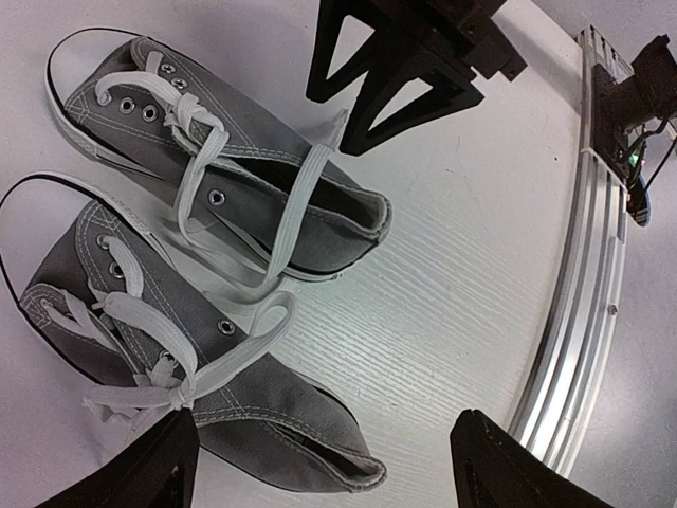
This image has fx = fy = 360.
Q1. How far is the spot at (355, 297) from me, looking through this camera?
A1. 228 mm

Q2. the depth at the spot at (298, 187)?
A2. 164 mm

Q3. distance from camera to the spot at (365, 177)?
A3. 248 mm

Q4. Could you check which is nearer to the camera, the spot at (376, 441) or the spot at (61, 233)?
A4. the spot at (61, 233)

Q5. Ranking the spot at (471, 146) and the spot at (383, 407) by distance from the camera, which comes out farther?
A5. the spot at (471, 146)

